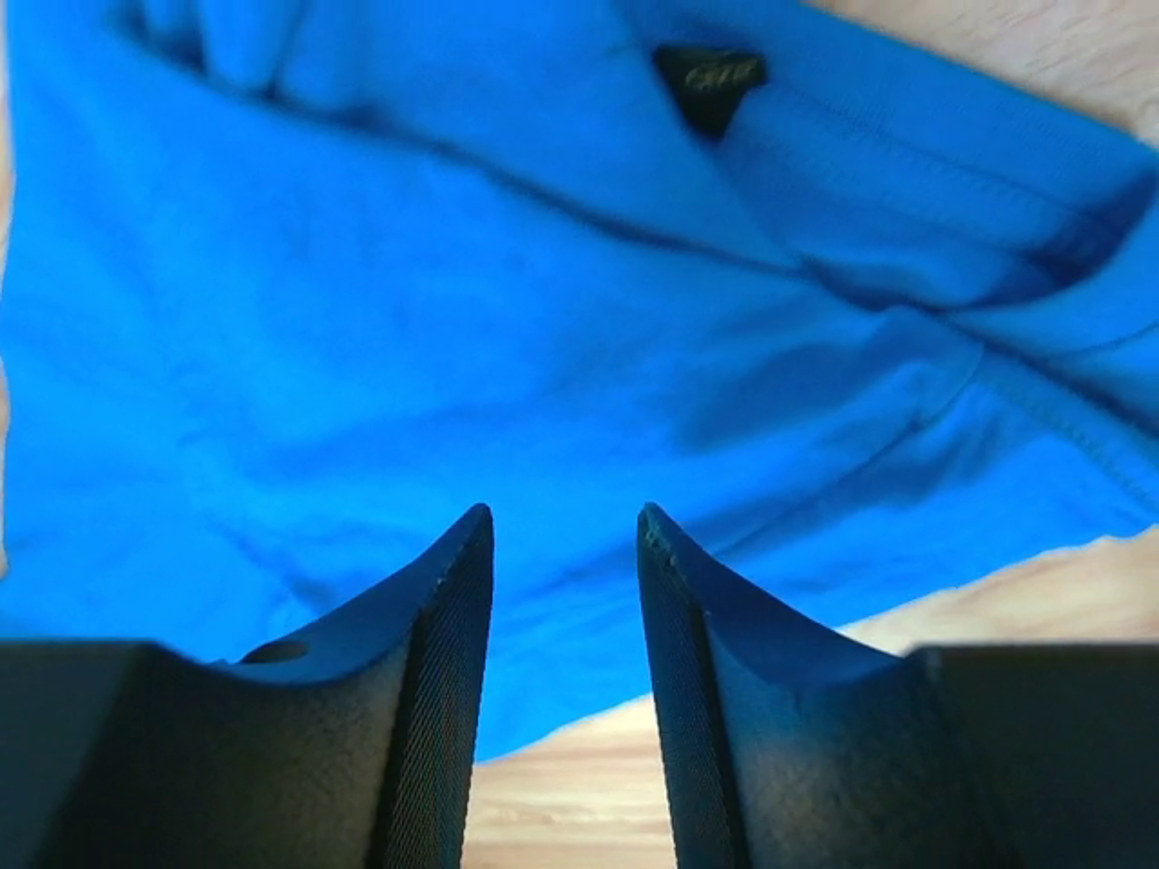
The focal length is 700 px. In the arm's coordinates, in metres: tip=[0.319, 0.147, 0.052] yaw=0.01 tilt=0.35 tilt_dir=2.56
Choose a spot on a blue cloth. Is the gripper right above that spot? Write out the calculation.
Blue cloth: pixel (368, 267)
Spot straight below the gripper: (610, 426)
Error right in the picture ≈ -0.063 m
Error up in the picture ≈ 0.035 m
Picture right, in the arm's axes = (cos(yaw), sin(yaw)) = (cos(0.01), sin(0.01)) = (1.000, 0.010)
Picture up, in the arm's axes = (-sin(yaw), cos(yaw)) = (-0.010, 1.000)
Move = error right × picture right + error up × picture up = -0.063 × (1.000, 0.010) + 0.035 × (-0.010, 1.000) = (-0.063, 0.034) m
Goal = tip + move = (0.319, 0.147) + (-0.063, 0.034) = (0.256, 0.181) m
Length of the move = √((-0.063)² + 0.034²) = 0.072 m
Lined up (within 0.02 m)? 0.072 ≥ 0.02, so no
